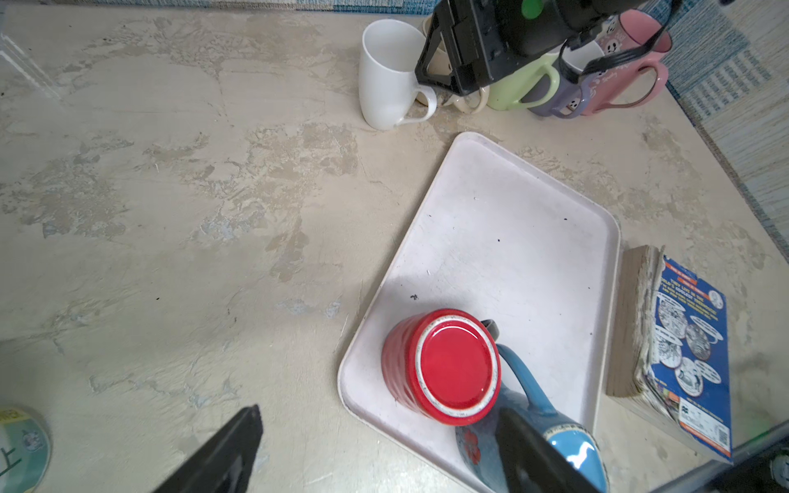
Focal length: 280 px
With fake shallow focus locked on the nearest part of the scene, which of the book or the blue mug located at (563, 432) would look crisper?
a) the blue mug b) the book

a

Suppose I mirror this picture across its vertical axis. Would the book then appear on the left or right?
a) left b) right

a

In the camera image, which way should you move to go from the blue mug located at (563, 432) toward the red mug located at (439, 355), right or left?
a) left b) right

a

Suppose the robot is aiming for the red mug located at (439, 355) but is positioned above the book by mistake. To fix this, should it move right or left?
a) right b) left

b

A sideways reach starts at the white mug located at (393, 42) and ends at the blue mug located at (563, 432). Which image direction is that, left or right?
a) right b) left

a

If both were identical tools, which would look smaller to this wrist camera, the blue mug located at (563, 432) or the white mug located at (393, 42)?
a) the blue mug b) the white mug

b

